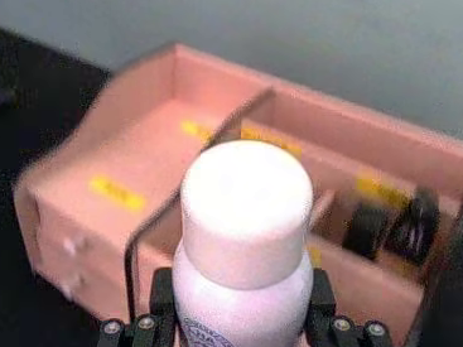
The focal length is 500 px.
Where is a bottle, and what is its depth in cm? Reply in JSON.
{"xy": [241, 264], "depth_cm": 12.0}
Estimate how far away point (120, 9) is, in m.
0.651
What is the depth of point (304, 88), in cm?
54.0
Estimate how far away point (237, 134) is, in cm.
37.1
